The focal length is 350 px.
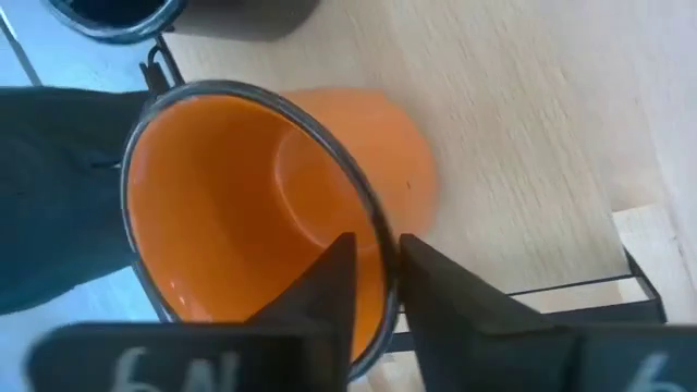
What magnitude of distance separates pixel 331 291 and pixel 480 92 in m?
0.127

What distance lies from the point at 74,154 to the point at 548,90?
1.801 feet

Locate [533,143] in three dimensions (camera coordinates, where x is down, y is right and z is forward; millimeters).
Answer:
(-23, 83, 157)

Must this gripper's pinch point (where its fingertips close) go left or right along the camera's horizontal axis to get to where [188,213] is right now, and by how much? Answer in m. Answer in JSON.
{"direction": "left", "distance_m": 0.072}

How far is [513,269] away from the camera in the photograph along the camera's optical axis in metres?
0.178

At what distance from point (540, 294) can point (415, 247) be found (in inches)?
4.75

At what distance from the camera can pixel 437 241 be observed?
0.190m

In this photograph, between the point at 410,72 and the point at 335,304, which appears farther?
the point at 410,72

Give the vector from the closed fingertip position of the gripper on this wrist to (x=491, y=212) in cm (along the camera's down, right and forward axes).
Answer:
(-1.0, 6.0, 6.4)

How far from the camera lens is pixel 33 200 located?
1.397 feet

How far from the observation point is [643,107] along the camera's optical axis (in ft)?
0.836

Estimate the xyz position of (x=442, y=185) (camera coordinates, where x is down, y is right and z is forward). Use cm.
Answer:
(-0.5, 4.8, 17.9)

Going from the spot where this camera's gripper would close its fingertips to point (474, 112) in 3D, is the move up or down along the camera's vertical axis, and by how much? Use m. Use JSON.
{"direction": "up", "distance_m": 0.056}

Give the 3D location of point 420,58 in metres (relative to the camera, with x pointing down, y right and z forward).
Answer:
(-0.064, 0.034, 0.164)

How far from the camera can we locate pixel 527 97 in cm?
15.2

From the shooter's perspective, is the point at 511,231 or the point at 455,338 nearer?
the point at 455,338

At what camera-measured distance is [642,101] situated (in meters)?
0.254

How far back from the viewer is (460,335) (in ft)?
0.213

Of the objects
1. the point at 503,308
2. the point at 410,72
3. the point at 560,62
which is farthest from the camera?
the point at 410,72

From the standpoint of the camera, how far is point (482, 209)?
0.573ft

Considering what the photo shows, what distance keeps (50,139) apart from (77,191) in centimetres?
7.5

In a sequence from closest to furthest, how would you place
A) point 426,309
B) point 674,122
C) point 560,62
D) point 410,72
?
point 426,309, point 560,62, point 410,72, point 674,122

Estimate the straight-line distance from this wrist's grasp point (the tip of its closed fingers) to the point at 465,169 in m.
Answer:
0.084

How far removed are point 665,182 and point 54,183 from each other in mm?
638

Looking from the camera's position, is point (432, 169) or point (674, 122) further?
point (674, 122)

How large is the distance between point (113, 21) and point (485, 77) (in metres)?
0.150

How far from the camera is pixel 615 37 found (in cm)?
24.9
